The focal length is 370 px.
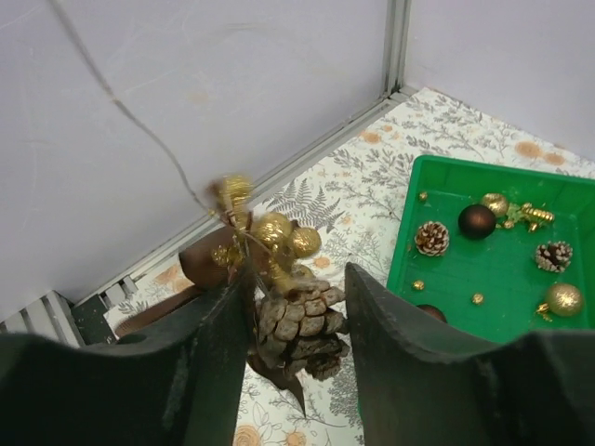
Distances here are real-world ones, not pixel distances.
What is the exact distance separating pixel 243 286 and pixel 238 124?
19.65 inches

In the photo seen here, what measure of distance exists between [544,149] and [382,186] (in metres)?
0.281

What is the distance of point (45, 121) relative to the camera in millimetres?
395

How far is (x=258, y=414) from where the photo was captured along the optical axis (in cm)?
40.3

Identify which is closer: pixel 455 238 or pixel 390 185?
pixel 455 238

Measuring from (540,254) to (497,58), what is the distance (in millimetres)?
339

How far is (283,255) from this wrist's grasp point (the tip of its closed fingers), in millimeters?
10

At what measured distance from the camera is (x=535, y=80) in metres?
0.565

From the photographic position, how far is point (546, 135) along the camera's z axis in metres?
0.604

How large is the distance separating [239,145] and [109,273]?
0.290m

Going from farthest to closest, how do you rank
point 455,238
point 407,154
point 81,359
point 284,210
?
point 407,154, point 284,210, point 455,238, point 81,359

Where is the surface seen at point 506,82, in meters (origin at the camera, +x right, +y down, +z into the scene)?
(0.342, -0.242, 0.602)

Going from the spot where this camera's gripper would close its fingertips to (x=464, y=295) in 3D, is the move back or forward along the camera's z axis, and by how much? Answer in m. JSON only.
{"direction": "forward", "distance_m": 0.308}

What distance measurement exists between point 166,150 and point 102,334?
0.269 m

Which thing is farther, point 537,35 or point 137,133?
point 537,35

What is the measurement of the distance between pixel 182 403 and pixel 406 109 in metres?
0.719

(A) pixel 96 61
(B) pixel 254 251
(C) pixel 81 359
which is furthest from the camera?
(A) pixel 96 61

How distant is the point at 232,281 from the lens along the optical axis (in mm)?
121

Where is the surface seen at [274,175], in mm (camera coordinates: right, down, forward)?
(-46, -91, 640)

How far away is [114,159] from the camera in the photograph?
0.473 meters

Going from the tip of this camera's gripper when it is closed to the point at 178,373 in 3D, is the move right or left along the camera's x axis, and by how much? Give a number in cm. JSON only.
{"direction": "left", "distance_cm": 1.7}

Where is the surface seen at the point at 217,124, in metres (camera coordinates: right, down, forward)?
(-0.127, -0.155, 0.549)

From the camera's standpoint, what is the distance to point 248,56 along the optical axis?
518mm

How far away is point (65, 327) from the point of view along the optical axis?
49.0cm

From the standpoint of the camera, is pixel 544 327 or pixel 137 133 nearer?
pixel 544 327

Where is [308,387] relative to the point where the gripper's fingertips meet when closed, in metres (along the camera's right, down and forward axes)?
(0.010, 0.165, 0.265)

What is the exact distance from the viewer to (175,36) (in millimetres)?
436
